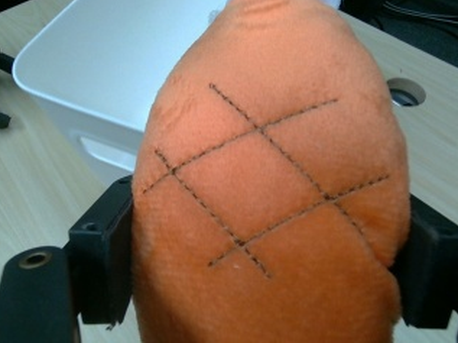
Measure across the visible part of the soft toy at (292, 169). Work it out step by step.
Physical span ≈ 5.8 cm
Opposite edges: (136, 169), (406, 169)
Span in the image = 406 - 136 = 270 px
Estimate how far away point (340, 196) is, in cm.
6.0
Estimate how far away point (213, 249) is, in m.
0.06
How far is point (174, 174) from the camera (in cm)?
6.5
